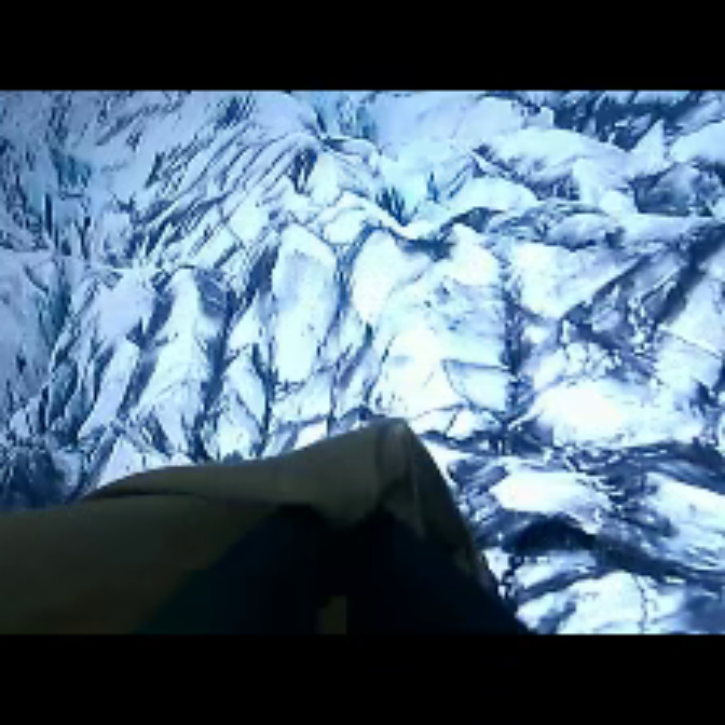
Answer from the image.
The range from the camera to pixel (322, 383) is 11.0 in.
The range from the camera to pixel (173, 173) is 11.9 in.
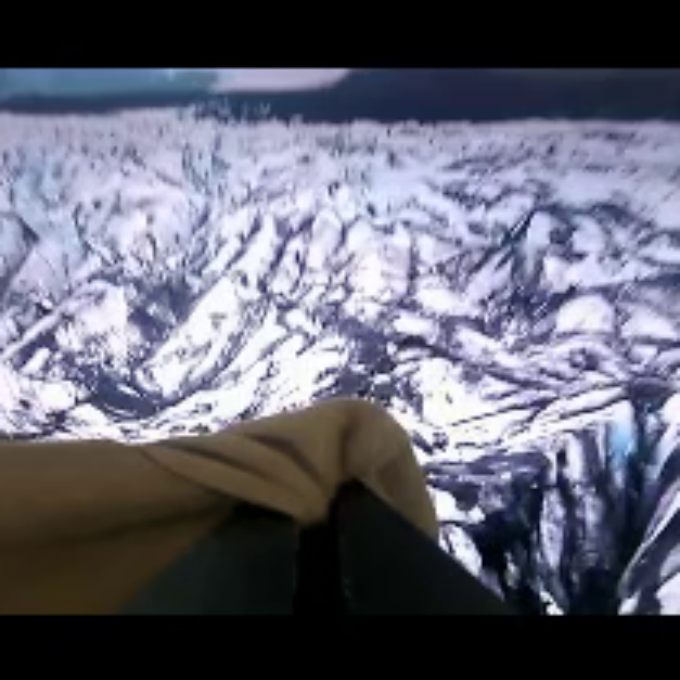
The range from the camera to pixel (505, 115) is 27.4 in.
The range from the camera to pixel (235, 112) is 27.0 in.
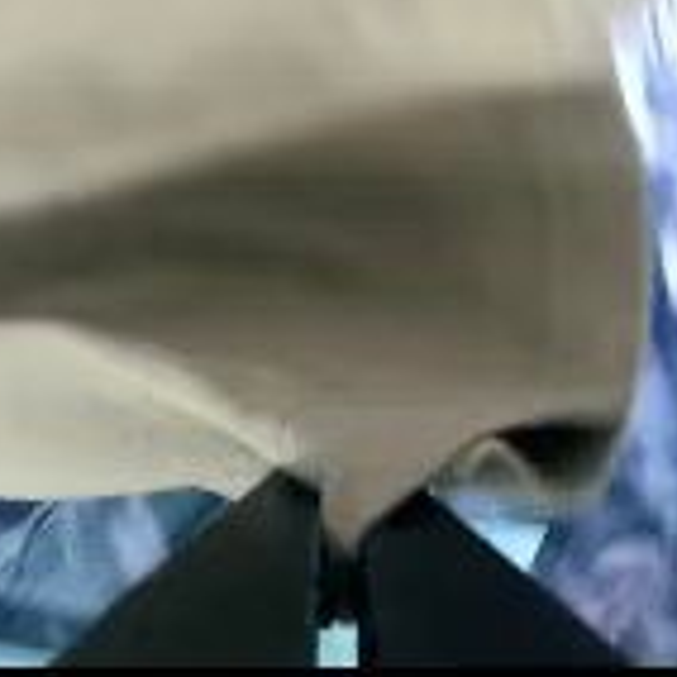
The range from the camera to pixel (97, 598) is 14.9 in.
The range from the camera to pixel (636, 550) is 10.7 in.
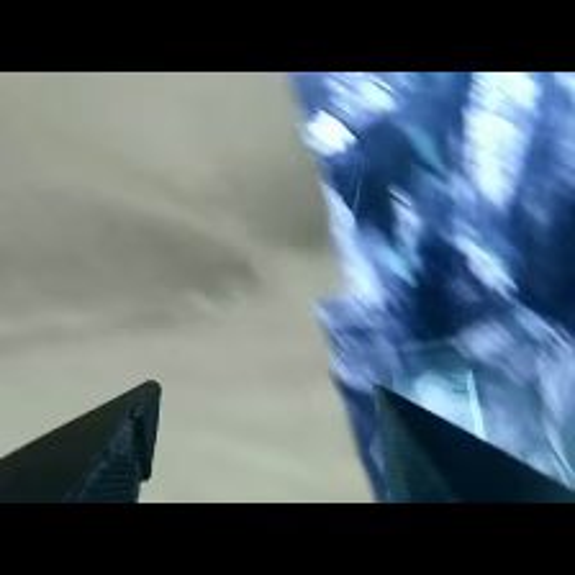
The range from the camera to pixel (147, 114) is 8.2 in.
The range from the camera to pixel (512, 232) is 8.5 in.
